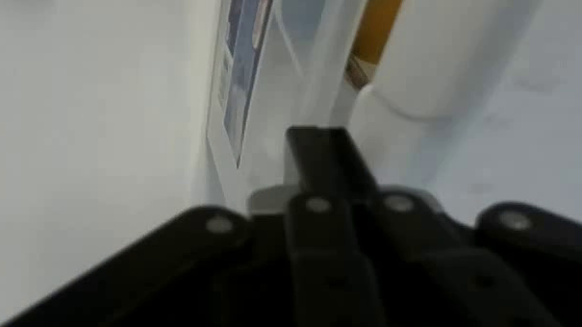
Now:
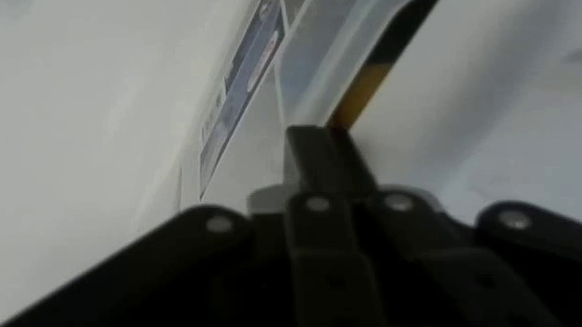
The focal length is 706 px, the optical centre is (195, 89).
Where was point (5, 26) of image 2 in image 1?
[32, 29]
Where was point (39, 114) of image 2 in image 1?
[84, 110]
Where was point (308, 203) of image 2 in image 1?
on the gripper
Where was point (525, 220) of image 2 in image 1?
on the gripper
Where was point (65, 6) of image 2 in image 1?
out of view
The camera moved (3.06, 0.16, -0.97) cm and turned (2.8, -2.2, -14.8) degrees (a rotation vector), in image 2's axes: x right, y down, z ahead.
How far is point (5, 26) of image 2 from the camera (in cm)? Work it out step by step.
Match in image 1: (32, 29)
Lens distortion: small
Corrected for the turn = (32, 29) rotated by (-2.8, 2.2, 14.8) degrees = (77, 28)
Shift in x = 77 - 5 = 72 px
Pixels from centre = 77 - 195 = -118 px
Depth = (focal length · move right - pixels from centre · move ahead) / shift = (706 · 3.06 - (-118) · (-0.97)) / 72 = (2160.36 - 114.46) / 72 = 2045.9 / 72 = 28.4 cm
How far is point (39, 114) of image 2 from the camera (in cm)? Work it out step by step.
Match in image 1: (84, 110)
Lens distortion: small
Corrected for the turn = (84, 110) rotated by (-2.8, 2.2, 14.8) degrees = (105, 119)
Shift in x = 105 - 39 = 66 px
Pixels from centre = 105 - 195 = -90 px
Depth = (focal length · move right - pixels from centre · move ahead) / shift = (706 · 3.06 - (-90) · (-0.97)) / 66 = (2160.36 - 87.3) / 66 = 2073.06 / 66 = 31.4 cm
